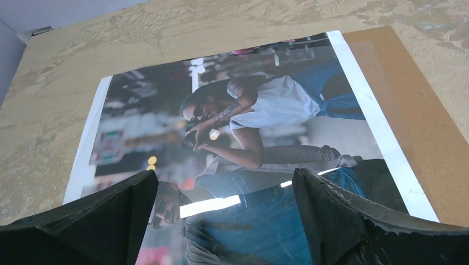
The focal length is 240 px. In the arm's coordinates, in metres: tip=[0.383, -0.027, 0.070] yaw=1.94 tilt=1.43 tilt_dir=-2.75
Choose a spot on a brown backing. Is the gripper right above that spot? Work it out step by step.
Brown backing: pixel (432, 141)
Spot straight below the gripper: (240, 202)
Error right in the picture ≈ 0.160 m
Error up in the picture ≈ 0.039 m
Picture right, in the arm's axes = (cos(yaw), sin(yaw)) = (cos(1.94), sin(1.94)) = (-0.361, 0.933)
Picture up, in the arm's axes = (-sin(yaw), cos(yaw)) = (-0.933, -0.361)
Move = error right · picture right + error up · picture up = 0.160 · (-0.361, 0.933) + 0.039 · (-0.933, -0.361) = (-0.094, 0.135) m
Target = tip + move = (0.383, -0.027) + (-0.094, 0.135) = (0.289, 0.108) m
Distance to move = √((-0.094)² + 0.135²) = 0.165 m
Lined up (within 0.02 m)? 0.165 ≥ 0.02, so no
